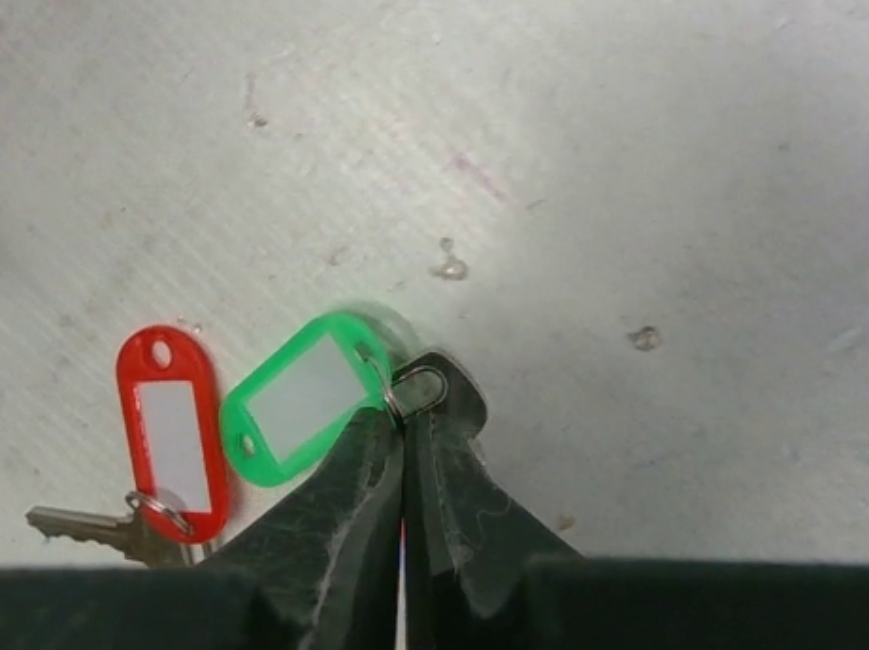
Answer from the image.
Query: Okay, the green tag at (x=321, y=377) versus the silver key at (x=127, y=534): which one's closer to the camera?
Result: The green tag
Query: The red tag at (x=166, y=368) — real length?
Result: 2 inches
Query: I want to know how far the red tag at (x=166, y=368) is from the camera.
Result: 7 inches
